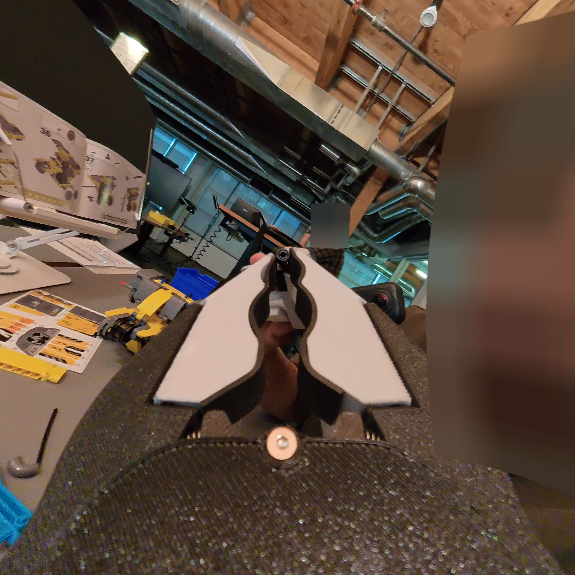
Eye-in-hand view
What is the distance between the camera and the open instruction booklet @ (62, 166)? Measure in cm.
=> 36.9
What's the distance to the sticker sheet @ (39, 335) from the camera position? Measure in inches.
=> 13.5
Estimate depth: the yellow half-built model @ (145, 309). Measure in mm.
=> 383
